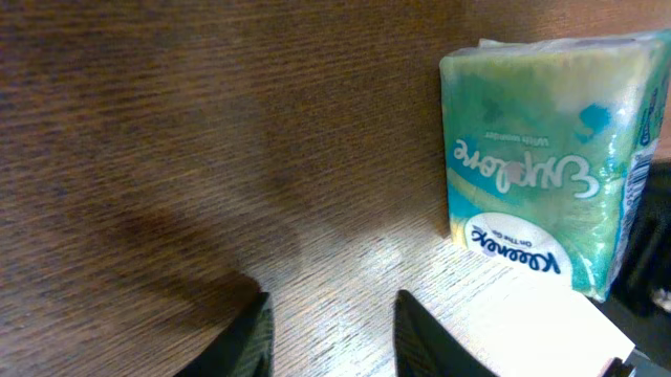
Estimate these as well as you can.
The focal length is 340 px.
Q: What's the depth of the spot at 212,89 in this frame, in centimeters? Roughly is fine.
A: Approximately 8 centimeters.
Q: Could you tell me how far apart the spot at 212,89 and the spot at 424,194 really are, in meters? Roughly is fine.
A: Looks like 0.08 meters.
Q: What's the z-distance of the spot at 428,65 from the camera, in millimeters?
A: Its depth is about 111 millimeters.
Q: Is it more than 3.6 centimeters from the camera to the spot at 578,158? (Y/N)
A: Y
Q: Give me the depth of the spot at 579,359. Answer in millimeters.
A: 335 millimeters or so.
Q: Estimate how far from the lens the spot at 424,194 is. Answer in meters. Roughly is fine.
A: The depth is 0.13 meters.
